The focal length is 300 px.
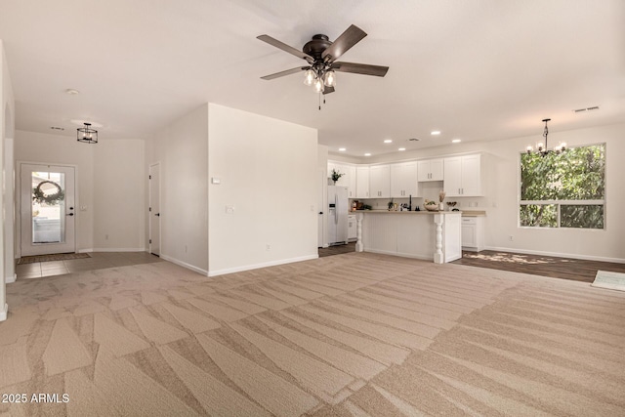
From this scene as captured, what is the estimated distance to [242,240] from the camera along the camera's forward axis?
523 cm

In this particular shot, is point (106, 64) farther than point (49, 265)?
No

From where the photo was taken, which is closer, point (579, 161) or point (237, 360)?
point (237, 360)

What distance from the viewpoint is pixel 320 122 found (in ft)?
19.4

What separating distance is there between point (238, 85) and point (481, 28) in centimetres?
288

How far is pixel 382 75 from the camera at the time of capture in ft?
9.61

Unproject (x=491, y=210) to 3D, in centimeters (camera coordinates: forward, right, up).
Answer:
(762, 457, -5)

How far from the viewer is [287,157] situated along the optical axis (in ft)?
19.5

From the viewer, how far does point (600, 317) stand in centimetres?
299

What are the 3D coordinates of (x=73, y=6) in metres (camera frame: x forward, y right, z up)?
(2.45, -1.95, 1.65)

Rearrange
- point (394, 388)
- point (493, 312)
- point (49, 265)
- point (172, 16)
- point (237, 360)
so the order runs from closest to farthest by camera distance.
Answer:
1. point (394, 388)
2. point (237, 360)
3. point (172, 16)
4. point (493, 312)
5. point (49, 265)

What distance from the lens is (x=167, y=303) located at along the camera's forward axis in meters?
3.46

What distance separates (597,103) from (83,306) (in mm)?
7757

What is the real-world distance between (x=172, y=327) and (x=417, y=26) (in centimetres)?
355

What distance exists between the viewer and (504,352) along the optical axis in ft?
7.52

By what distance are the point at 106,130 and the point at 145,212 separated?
2.12m

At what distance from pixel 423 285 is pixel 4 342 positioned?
14.7 ft

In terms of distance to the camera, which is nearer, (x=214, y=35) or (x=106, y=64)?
(x=214, y=35)

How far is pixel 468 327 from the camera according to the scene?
9.05 feet

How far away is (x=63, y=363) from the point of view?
2141mm

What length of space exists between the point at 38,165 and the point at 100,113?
3.03 m

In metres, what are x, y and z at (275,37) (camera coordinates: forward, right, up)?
(2.90, -0.35, 1.65)

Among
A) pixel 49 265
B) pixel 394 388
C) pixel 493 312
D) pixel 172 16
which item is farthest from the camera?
pixel 49 265
